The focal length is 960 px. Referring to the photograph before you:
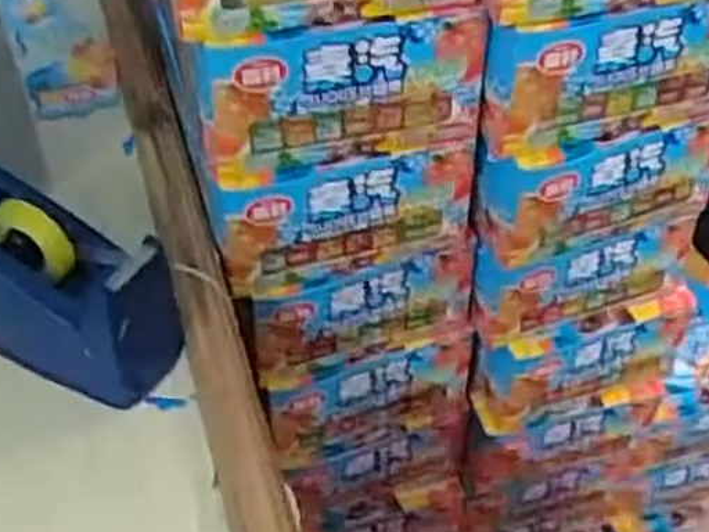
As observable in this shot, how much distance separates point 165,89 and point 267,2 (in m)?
0.206

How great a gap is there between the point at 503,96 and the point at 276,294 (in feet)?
0.599

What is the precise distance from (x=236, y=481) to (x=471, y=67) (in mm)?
246

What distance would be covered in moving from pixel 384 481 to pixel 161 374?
0.298 metres

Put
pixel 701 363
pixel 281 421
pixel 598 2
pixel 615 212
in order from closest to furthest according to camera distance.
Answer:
pixel 598 2 → pixel 615 212 → pixel 281 421 → pixel 701 363

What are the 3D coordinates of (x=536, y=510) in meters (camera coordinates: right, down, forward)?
(0.158, 0.210, 0.841)

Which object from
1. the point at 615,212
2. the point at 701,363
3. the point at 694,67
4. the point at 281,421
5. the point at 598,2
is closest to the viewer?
the point at 598,2

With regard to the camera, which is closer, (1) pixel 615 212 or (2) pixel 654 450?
(1) pixel 615 212

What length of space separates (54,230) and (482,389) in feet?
1.226

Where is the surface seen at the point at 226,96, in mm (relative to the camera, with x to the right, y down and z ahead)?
(-65, -86, 484)

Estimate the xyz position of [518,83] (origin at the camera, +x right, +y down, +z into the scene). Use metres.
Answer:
(0.089, -0.099, 0.510)

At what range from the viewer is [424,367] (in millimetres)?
688

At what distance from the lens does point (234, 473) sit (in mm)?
466

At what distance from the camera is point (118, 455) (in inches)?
18.57

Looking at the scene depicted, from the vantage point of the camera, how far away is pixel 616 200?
0.593 m

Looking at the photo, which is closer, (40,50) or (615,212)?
(615,212)

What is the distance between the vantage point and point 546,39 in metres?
0.491

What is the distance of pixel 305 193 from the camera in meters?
0.540

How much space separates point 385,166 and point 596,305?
21.5cm

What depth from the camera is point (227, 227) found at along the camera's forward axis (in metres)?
0.552

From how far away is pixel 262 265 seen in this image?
0.568m

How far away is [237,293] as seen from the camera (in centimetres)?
58.0
